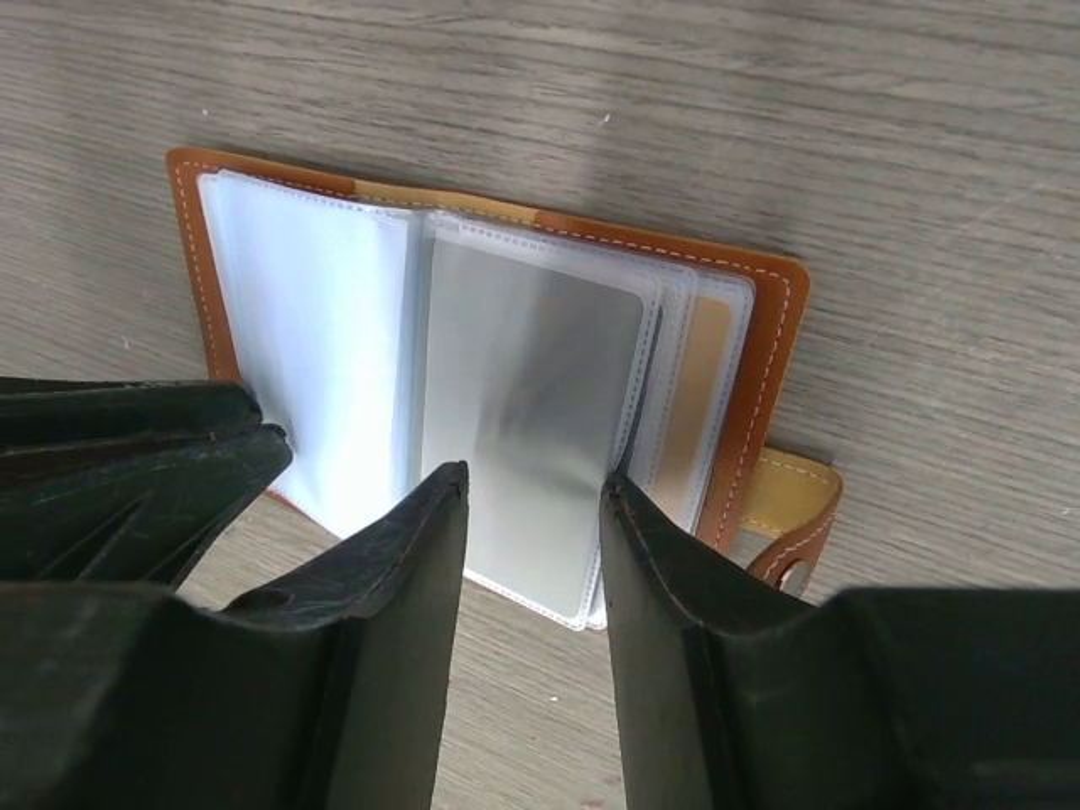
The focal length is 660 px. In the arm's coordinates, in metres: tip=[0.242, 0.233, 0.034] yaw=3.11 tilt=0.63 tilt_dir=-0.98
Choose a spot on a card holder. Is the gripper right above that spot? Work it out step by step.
Card holder: at (729, 464)
Spot straight below the gripper: (539, 474)
Gap right in the picture ≈ 0.042 m
Gap up in the picture ≈ 0.006 m
Picture right, in the arm's axes = (cos(yaw), sin(yaw)) = (cos(3.11), sin(3.11)) = (-1.000, 0.032)
Picture up, in the arm's axes = (-sin(yaw), cos(yaw)) = (-0.032, -1.000)
Move = gap right × picture right + gap up × picture up = 0.042 × (-1.000, 0.032) + 0.006 × (-0.032, -1.000) = (-0.042, -0.005) m
New position = tip + move = (0.242, 0.233) + (-0.042, -0.005) = (0.200, 0.228) m
Distance to move = √((-0.042)² + (-0.005)²) = 0.042 m
Lined up (within 0.02 m)? 0.042 ≥ 0.02, so no
